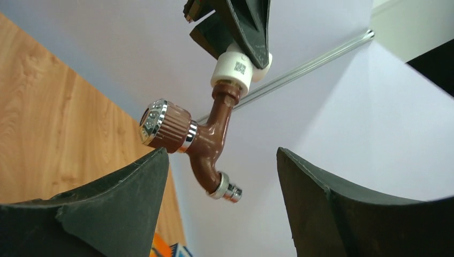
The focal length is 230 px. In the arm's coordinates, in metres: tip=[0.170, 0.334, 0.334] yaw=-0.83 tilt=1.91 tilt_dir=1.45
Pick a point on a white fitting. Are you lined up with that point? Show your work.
White fitting: pixel (238, 69)
Spot straight below the gripper: below the image
Offset right in the image ≈ -0.047 m
Offset up in the image ≈ 0.062 m
Image right, in the arm's axes = (cos(yaw), sin(yaw)) = (cos(-0.83), sin(-0.83)) = (0.675, -0.738)
Image up, in the arm's axes = (-sin(yaw), cos(yaw)) = (0.738, 0.675)
Move = offset right × image right + offset up × image up = -0.047 × (0.675, -0.738) + 0.062 × (0.738, 0.675) = (0.014, 0.077) m
Goal = tip + move = (0.170, 0.334) + (0.014, 0.077) = (0.184, 0.411) m
Length of the move = √(0.014² + 0.077²) = 0.078 m
Lined up (within 0.02 m)? 0.078 ≥ 0.02, so no
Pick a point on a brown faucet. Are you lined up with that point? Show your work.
Brown faucet: pixel (206, 139)
Spot straight below the gripper: below the image
Offset right in the image ≈ -0.008 m
Offset up in the image ≈ 0.036 m
Image right, in the arm's axes = (cos(yaw), sin(yaw)) = (cos(-0.83), sin(-0.83)) = (0.675, -0.738)
Image up, in the arm's axes = (-sin(yaw), cos(yaw)) = (0.738, 0.675)
Move = offset right × image right + offset up × image up = -0.008 × (0.675, -0.738) + 0.036 × (0.738, 0.675) = (0.021, 0.030) m
Goal = tip + move = (0.170, 0.334) + (0.021, 0.030) = (0.191, 0.364) m
Length of the move = √(0.021² + 0.030²) = 0.037 m
Lined up (within 0.02 m)? 0.037 ≥ 0.02, so no
